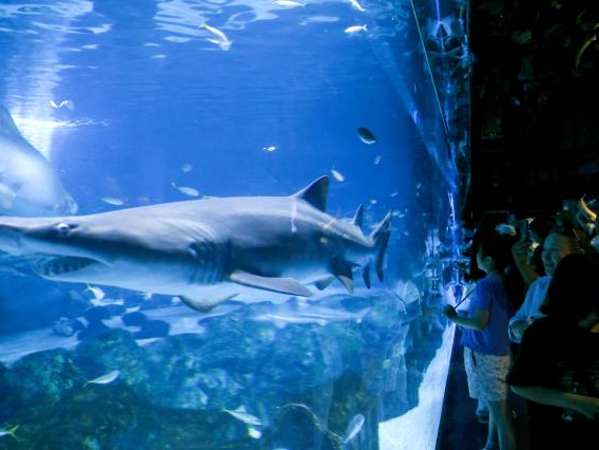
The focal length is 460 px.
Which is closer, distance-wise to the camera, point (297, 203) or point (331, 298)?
point (297, 203)

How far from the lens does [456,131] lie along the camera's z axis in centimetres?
722

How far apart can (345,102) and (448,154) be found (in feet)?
59.8

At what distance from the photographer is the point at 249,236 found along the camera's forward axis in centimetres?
333

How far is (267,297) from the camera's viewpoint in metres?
8.75

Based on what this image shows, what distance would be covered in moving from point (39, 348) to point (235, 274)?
8.32 meters

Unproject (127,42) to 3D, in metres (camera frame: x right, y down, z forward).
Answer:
(-6.19, -6.53, 16.55)

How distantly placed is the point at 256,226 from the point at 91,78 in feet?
67.7

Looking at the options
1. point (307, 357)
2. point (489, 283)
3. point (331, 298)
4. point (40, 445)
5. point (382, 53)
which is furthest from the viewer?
point (331, 298)

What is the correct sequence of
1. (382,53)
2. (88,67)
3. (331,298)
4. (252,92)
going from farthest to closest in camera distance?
(252,92) → (88,67) → (331,298) → (382,53)

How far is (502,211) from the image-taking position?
13851mm

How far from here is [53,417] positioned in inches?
183

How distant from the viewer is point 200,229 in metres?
3.12

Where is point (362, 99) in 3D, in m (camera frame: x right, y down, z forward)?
(3.32, -6.61, 24.68)

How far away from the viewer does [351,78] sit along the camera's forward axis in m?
21.3

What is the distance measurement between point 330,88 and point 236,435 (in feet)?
70.7

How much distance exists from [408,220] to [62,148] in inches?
1548

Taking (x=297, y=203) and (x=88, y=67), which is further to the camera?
(x=88, y=67)

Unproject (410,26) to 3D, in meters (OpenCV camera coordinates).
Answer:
(1.19, -2.11, 5.00)

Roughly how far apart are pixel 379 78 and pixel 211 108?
57.9 feet

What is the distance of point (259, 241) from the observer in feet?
11.1

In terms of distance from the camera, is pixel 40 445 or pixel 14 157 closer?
pixel 40 445

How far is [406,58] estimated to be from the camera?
5.82m
